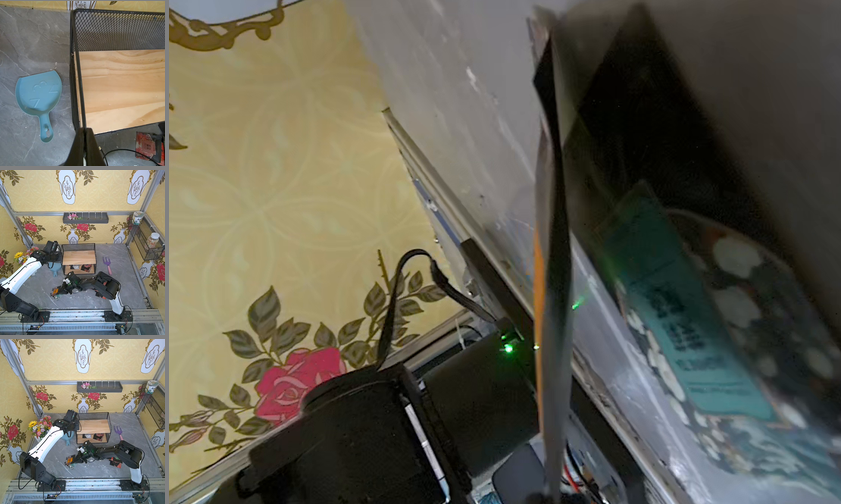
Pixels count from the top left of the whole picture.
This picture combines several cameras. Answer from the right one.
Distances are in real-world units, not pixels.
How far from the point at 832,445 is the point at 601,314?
0.094m

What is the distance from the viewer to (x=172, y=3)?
0.391 meters

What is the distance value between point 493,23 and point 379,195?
1.379ft

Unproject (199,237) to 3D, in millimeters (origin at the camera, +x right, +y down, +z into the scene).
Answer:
(-274, -14, 487)

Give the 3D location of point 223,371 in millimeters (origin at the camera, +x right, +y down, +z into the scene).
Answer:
(-291, 115, 567)

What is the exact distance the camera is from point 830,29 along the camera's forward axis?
0.173ft

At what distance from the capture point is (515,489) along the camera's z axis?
0.321 metres

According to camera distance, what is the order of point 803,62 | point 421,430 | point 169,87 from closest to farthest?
point 803,62
point 421,430
point 169,87

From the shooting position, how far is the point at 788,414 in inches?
3.78

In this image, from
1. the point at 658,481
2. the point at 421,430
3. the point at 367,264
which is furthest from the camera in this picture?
the point at 367,264

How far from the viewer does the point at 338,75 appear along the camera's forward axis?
46.5 cm

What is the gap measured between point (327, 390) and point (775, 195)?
258 millimetres

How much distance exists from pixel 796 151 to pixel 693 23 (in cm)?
2.3

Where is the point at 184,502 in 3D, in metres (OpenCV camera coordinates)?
(-0.353, 0.259, 0.614)

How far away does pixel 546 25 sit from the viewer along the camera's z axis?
114mm

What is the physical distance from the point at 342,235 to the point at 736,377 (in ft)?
1.617

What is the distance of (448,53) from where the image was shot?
200 millimetres

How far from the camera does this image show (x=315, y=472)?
25.6 centimetres

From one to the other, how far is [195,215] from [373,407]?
31.0 centimetres

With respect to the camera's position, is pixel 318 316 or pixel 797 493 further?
pixel 318 316

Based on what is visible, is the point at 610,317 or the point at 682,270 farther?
the point at 610,317

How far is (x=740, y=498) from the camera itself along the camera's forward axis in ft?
0.456

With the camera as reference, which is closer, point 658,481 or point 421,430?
point 658,481
